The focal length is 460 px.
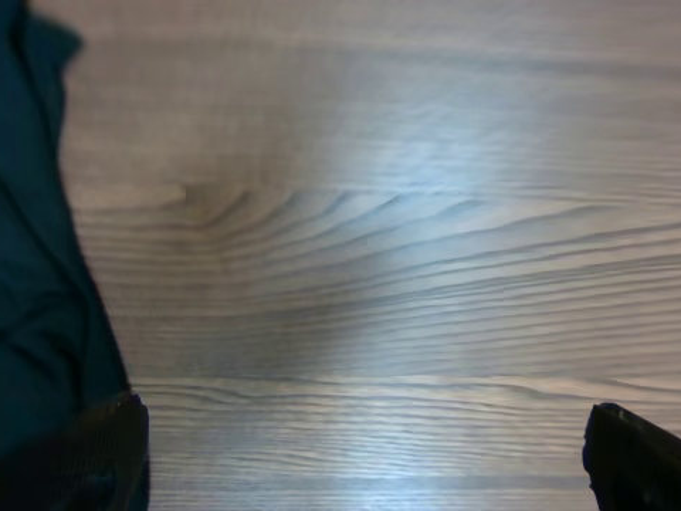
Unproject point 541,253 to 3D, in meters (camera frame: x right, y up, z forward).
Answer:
(0.134, 0.001, 0.298)

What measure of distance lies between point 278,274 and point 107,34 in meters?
0.174

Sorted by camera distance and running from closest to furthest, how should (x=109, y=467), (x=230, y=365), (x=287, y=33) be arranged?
(x=109, y=467) → (x=287, y=33) → (x=230, y=365)

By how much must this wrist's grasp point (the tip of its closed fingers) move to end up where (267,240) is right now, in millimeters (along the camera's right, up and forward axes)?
(-50, 43, 199)

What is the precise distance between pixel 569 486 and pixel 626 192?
21.1 centimetres

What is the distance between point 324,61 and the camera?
28.2 centimetres

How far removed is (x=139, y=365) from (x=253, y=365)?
0.072 metres

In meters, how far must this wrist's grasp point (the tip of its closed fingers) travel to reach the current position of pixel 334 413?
0.225

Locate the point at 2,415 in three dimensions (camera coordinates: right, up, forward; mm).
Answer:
(-203, -96, 288)

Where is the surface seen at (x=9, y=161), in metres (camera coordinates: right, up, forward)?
(-0.190, 0.054, 0.275)

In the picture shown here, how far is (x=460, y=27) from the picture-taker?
0.922 ft

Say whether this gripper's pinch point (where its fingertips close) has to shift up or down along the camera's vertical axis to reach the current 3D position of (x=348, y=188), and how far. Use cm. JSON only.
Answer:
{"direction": "up", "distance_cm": 7.6}

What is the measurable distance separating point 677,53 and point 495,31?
12.3cm

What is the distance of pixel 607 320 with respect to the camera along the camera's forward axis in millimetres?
304

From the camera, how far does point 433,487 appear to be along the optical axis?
315 millimetres

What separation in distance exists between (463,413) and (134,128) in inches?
10.99

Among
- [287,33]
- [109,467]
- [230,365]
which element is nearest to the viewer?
[109,467]

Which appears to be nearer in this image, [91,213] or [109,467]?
[109,467]

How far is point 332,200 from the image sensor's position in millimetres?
292

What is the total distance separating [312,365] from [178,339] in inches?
3.44

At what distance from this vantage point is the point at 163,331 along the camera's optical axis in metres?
0.299

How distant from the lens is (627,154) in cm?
29.2

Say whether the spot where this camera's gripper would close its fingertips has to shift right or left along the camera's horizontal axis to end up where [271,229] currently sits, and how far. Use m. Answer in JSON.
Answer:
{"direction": "left", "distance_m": 0.048}

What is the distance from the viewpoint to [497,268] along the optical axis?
0.299 meters

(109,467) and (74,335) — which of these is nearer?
(109,467)

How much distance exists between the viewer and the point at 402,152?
28.9cm
